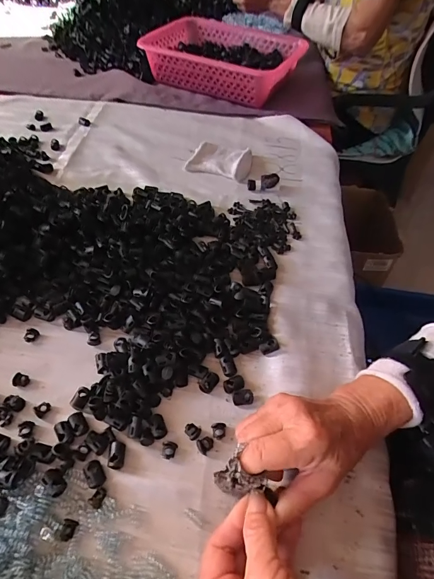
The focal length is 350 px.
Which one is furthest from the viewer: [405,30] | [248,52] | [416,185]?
[416,185]

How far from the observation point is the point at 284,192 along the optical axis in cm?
50.7

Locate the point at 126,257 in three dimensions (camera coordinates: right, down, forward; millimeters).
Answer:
(-106, -38, 416)

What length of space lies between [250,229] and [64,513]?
0.351 m

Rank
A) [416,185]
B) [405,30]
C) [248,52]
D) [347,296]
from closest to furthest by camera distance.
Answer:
1. [347,296]
2. [405,30]
3. [248,52]
4. [416,185]

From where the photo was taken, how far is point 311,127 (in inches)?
22.00

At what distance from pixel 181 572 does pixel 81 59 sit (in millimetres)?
906

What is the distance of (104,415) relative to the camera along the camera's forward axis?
31.8cm

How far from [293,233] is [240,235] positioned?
70 millimetres

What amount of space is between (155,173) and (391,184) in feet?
2.762

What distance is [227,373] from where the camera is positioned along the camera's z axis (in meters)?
0.351

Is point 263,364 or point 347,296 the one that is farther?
point 347,296

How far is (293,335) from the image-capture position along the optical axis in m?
0.377

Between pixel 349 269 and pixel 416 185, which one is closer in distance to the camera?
pixel 349 269

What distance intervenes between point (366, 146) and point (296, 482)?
66.8 centimetres

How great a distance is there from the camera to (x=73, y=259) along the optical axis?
419mm

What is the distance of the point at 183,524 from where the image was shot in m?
0.274

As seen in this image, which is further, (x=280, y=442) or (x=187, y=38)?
(x=187, y=38)

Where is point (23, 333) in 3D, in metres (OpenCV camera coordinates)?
(-0.202, 0.046, 0.372)

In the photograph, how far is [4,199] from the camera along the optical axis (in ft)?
1.386

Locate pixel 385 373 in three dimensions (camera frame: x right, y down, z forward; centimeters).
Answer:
(14.4, 7.2, 30.4)

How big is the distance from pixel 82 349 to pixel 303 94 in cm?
52.9

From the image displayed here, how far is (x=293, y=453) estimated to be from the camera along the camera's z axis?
24.5cm
